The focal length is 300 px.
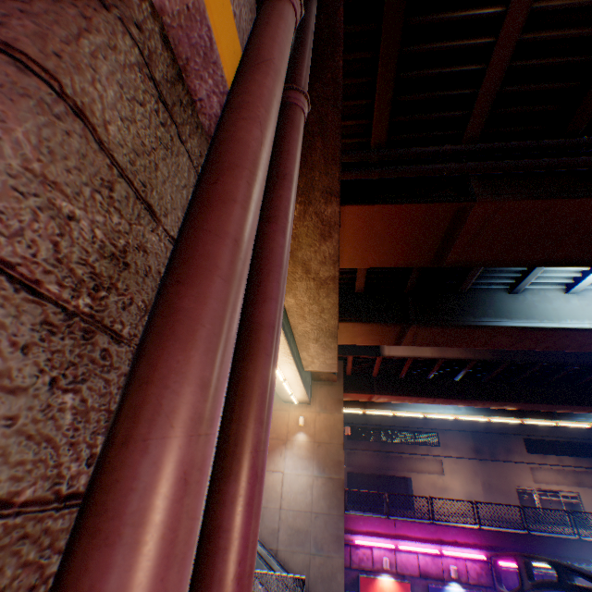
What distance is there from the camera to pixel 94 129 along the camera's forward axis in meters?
0.74

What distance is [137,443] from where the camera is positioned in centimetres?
50

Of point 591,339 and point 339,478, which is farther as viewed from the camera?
point 339,478

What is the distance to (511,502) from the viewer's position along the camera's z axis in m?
32.7

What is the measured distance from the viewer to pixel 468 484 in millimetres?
34000

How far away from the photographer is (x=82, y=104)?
71 centimetres

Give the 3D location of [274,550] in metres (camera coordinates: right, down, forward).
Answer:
(-0.99, 11.64, 13.52)

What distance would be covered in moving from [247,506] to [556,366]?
22.8m

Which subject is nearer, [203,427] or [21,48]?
[203,427]

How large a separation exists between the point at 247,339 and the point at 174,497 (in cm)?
69

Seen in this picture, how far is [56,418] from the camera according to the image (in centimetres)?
65

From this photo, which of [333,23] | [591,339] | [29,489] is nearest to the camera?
[29,489]

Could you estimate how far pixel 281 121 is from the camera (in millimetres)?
1892

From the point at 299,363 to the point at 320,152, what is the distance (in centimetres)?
835

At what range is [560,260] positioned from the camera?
6742 millimetres

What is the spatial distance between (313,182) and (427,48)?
307cm

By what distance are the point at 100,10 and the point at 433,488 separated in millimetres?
43716

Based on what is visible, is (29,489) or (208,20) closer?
(29,489)

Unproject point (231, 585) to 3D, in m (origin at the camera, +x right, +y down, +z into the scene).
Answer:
(-0.18, 0.79, 0.81)

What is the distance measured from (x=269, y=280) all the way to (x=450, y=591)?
2202 centimetres

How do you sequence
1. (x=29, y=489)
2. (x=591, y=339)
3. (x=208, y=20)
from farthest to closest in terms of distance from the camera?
(x=591, y=339) → (x=208, y=20) → (x=29, y=489)

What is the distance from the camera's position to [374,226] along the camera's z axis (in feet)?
20.5

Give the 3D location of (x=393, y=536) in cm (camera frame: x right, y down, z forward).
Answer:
(547, 1344, 1658)
